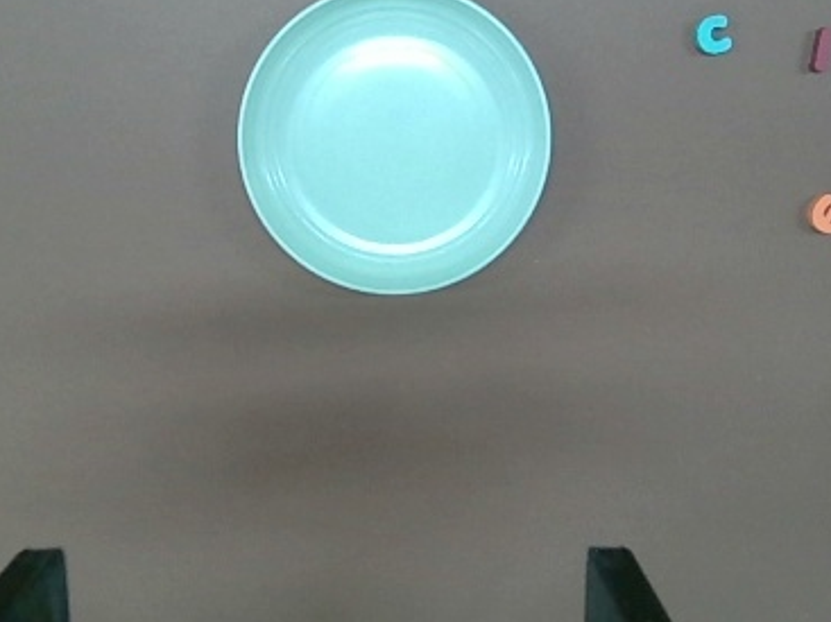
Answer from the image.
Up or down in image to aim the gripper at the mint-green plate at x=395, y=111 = up
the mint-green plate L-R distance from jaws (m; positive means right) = 0.016
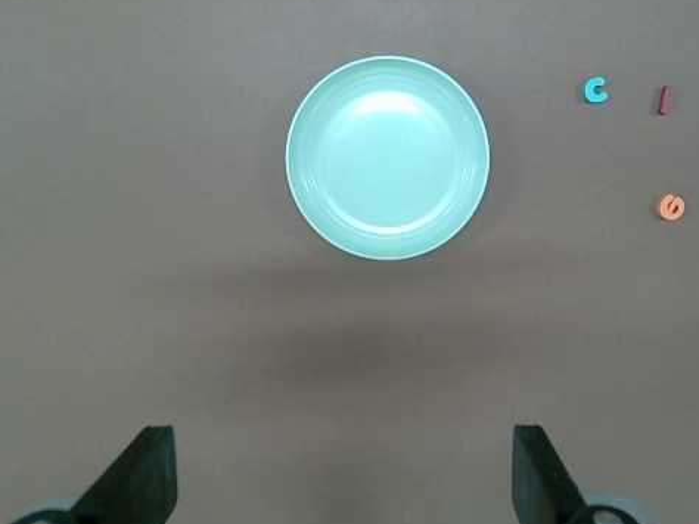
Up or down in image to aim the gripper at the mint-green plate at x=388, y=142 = up
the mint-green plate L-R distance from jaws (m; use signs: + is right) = 0.016
